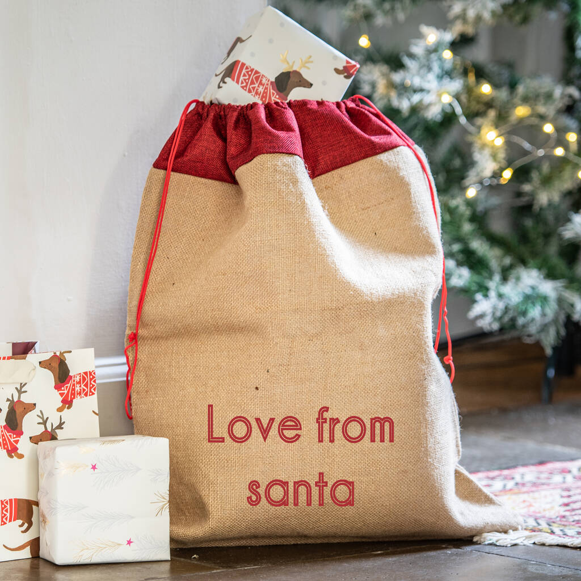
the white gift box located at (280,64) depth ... 1.60 m
